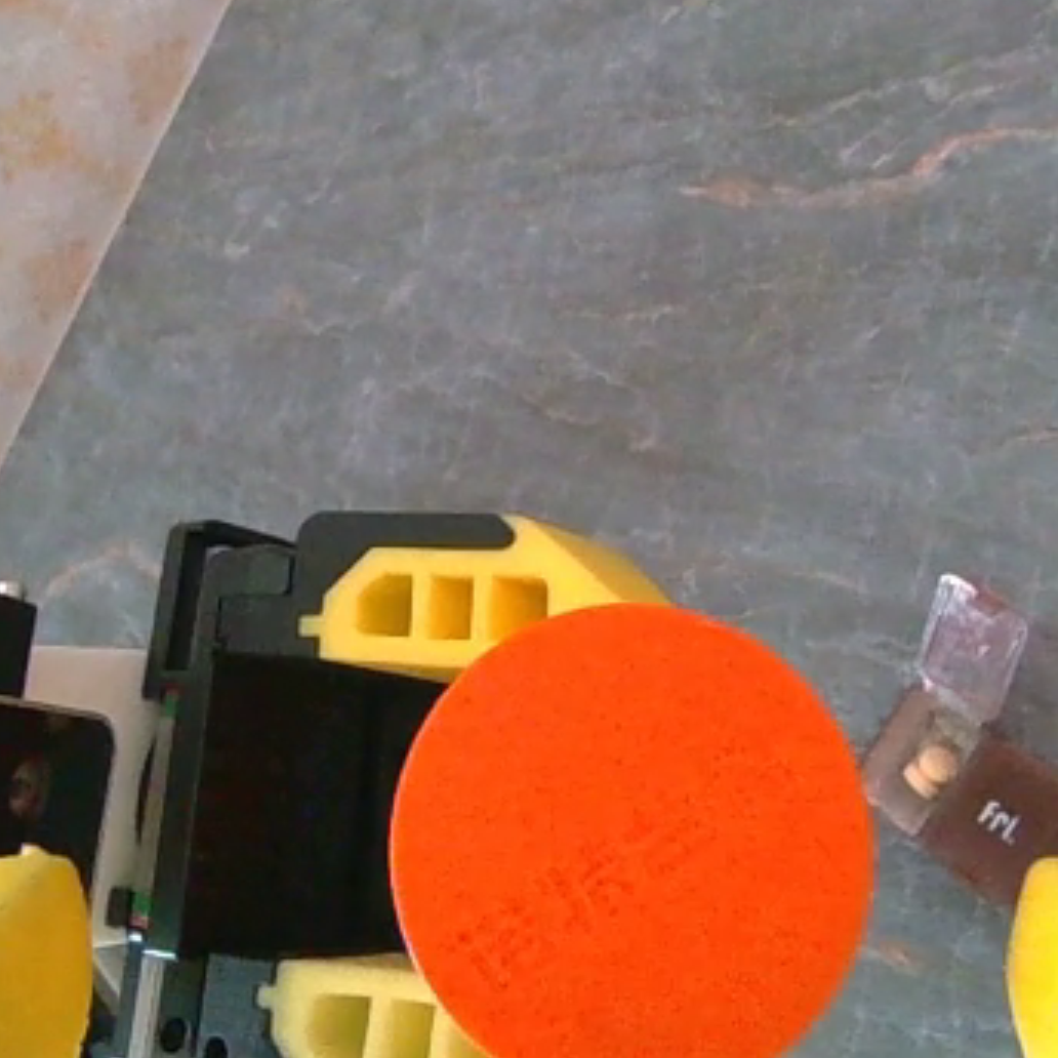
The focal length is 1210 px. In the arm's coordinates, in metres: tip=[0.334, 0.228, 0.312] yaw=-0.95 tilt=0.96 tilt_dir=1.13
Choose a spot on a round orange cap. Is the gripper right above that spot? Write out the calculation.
Round orange cap: pixel (635, 819)
Spot straight below the gripper: (737, 910)
Error right in the picture: about -0.009 m
Error up in the picture: about 0.009 m
Picture right, in the arm's axes = (cos(yaw), sin(yaw)) = (cos(-0.95), sin(-0.95)) = (0.582, -0.813)
Picture up, in the arm's axes = (-sin(yaw), cos(yaw)) = (0.813, 0.582)
Move = error right * picture right + error up * picture up = -0.009 * (0.582, -0.813) + 0.009 * (0.813, 0.582) = (0.002, 0.013) m
New position = tip + move = (0.334, 0.228) + (0.002, 0.013) = (0.336, 0.241) m
Distance to move = sqrt(0.002^2 + 0.013^2) = 0.013 m
Lined up (within 0.02 m)? 0.013 < 0.02, so yes
